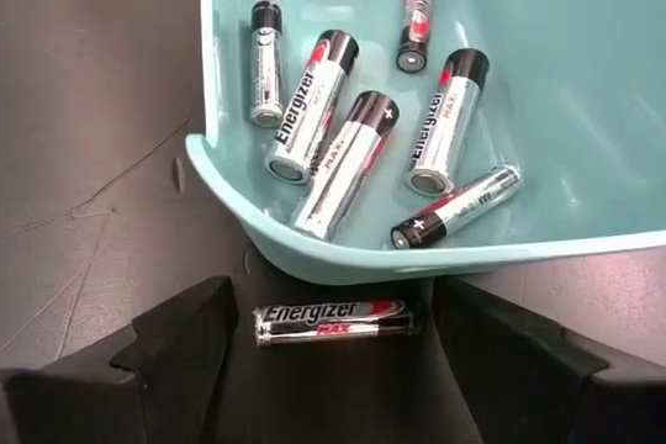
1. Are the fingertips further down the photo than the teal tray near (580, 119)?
yep
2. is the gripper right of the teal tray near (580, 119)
nope
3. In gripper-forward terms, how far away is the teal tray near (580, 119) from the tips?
19 mm
